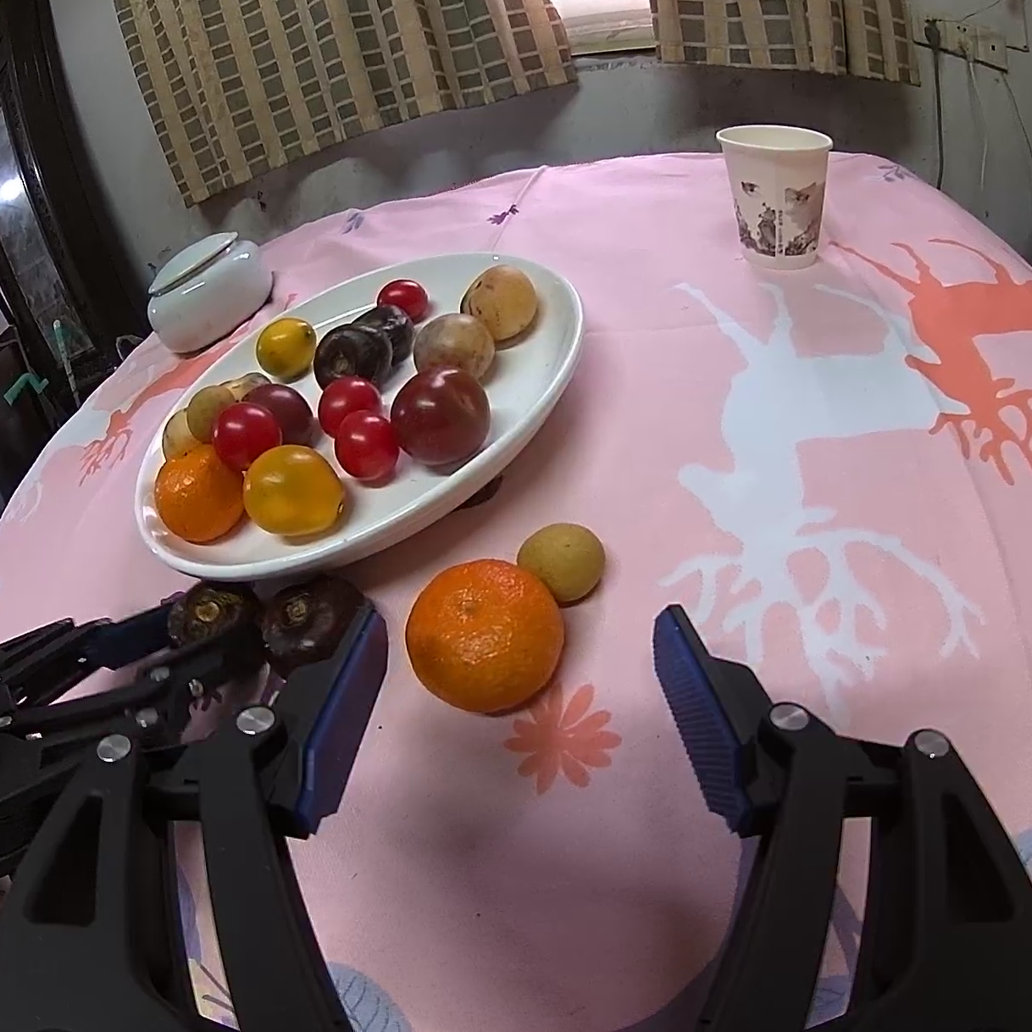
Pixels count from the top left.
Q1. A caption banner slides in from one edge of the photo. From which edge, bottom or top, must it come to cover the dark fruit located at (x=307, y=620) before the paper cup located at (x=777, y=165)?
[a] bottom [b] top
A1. [a] bottom

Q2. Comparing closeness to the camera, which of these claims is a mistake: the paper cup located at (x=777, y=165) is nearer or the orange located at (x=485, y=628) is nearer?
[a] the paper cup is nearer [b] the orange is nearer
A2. [a] the paper cup is nearer

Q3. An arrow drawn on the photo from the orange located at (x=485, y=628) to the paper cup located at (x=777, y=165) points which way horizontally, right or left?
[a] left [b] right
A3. [b] right

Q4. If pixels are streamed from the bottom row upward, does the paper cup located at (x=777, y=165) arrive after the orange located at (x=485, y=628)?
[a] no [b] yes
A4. [b] yes

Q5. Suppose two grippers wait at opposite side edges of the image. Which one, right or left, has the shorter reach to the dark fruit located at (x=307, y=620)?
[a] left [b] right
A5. [a] left

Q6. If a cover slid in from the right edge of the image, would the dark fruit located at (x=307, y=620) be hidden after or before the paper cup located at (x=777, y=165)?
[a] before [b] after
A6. [b] after

